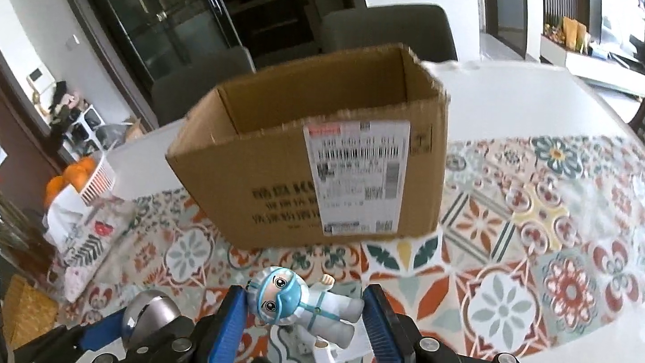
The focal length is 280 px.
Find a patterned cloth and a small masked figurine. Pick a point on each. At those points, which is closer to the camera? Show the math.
Patterned cloth: pixel (515, 289), depth ≈ 20.6 cm
Small masked figurine: pixel (278, 297), depth ≈ 11.3 cm
Compare the depths: 11.3 < 20.6
Answer: small masked figurine
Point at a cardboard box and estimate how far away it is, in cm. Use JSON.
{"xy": [239, 155], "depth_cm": 21.2}
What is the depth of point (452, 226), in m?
0.27
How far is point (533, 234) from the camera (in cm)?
22.8
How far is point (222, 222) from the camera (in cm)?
28.6
